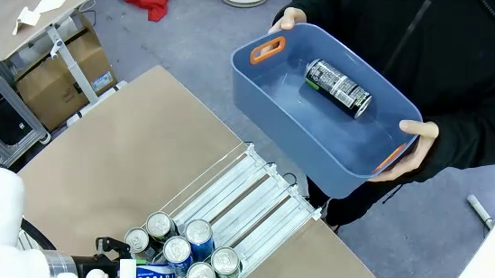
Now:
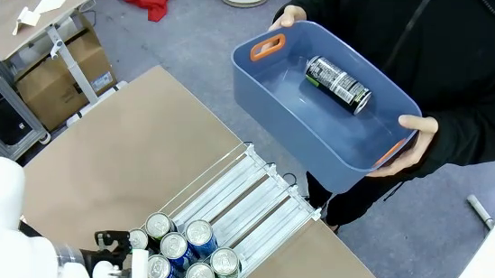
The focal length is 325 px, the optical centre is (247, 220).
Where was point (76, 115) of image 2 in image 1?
[76, 115]
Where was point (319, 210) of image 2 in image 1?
[319, 210]
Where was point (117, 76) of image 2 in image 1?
[117, 76]
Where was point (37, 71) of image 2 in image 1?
[37, 71]
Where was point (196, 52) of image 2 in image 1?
[196, 52]
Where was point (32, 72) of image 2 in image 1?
[32, 72]
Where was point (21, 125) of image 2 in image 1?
[21, 125]
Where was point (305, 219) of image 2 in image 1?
[305, 219]
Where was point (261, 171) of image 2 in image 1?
[262, 171]
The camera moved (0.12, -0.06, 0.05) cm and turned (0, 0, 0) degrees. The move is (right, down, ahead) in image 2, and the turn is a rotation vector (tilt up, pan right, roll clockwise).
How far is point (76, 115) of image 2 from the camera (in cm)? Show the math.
In image 1: (76, 115)
Lens distortion: too large to triangulate
Depth ≈ 187.4 cm
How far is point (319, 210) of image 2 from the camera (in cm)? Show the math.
In image 1: (319, 210)
Lens distortion: small
With the camera's turn undone = (319, 210) rotated by (0, 0, 0) degrees = (319, 210)
Disparity in x = 319 − 319 = 0 px, too small to triangulate
Depth ≈ 74.2 cm
